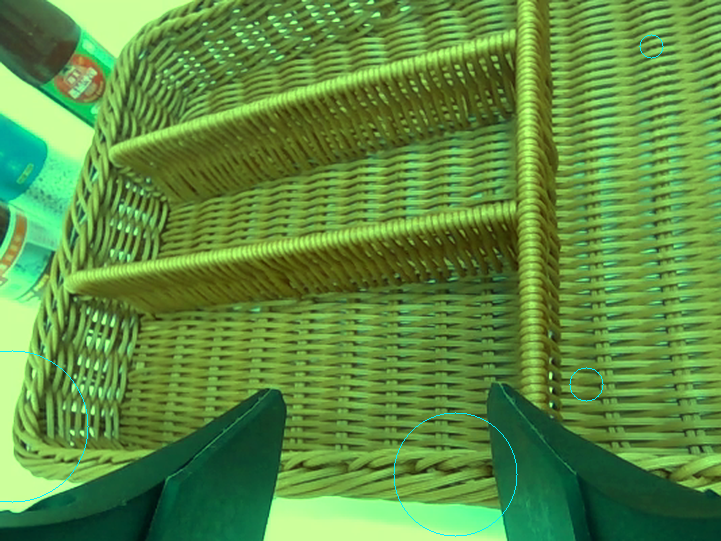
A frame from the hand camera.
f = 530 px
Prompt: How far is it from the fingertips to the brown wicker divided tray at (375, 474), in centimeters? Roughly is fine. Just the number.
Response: 5

